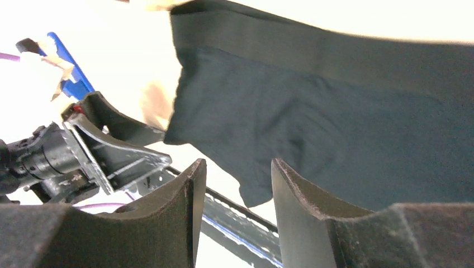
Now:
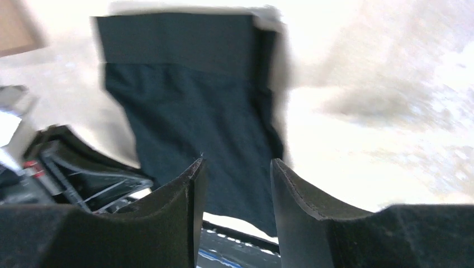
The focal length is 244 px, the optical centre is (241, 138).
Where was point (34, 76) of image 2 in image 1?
[138, 29]
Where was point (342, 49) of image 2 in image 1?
out of view
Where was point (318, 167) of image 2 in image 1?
hidden
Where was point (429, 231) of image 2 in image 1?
on the gripper
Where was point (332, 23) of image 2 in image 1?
out of view
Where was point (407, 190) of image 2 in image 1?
out of view
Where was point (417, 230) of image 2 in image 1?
on the gripper
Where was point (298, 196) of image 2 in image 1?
on the gripper
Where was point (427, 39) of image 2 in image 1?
out of view
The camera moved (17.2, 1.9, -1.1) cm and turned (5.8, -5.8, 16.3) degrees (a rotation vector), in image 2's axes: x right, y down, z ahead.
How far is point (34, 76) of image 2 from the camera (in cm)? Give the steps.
Match in image 1: (138, 29)
Lens distortion: small
Without the rotation = (138, 29) rotated by (-5.8, 5.8, -16.3) degrees = (148, 88)
Disparity in x = 148 - 34 = 114 px
Pixels from centre = 148 - 241 = -93 px
Depth = (focal length * move right - pixels from centre * move ahead) / disparity = (244 * 17.2 - (-93) * (-1.1)) / 114 = (4196.8 - 102.3) / 114 = 4094.5 / 114 = 35.9 cm
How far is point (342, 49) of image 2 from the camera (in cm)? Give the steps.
Match in image 1: out of view, so can't triangulate
Depth by eye ≈ 14.0 cm
